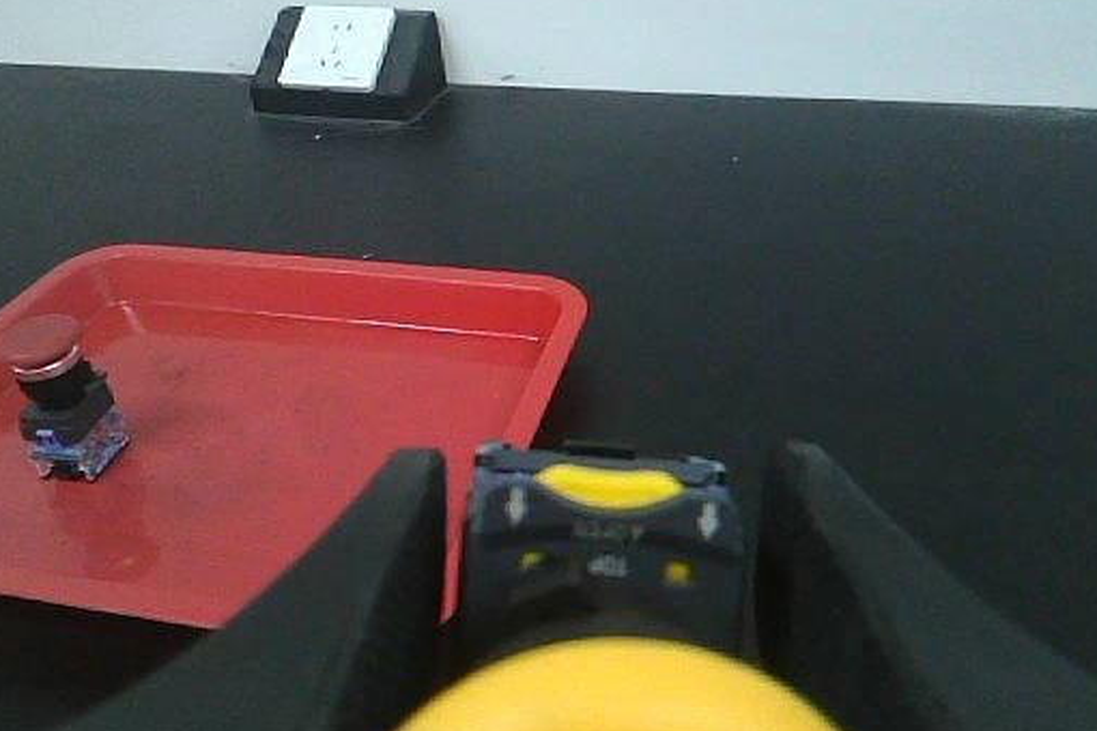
How wide does the hand have to open to take the socket? Reply in plain English.

Probably around 90 mm.

Farther one, the yellow-capped switch or the socket? Reply in plain English.

I think the socket.

How far off is the socket from the yellow-capped switch? Reply in plain English.

Best guess: 870 mm.

